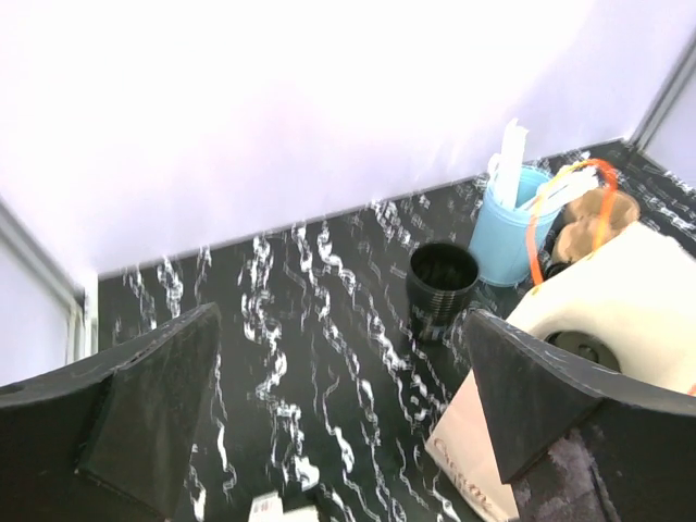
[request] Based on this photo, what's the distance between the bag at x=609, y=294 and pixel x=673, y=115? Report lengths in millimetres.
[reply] 686 mm
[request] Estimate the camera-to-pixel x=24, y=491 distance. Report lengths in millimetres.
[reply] 63 mm
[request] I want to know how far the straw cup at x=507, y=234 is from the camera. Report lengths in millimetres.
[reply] 602 mm
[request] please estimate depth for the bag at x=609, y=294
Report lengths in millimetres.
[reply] 443 mm
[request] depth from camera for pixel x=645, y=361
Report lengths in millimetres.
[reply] 447 mm
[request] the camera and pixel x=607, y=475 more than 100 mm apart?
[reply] nope
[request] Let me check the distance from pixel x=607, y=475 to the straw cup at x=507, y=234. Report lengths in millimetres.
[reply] 567 mm
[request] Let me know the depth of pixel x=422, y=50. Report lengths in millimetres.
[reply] 612 mm
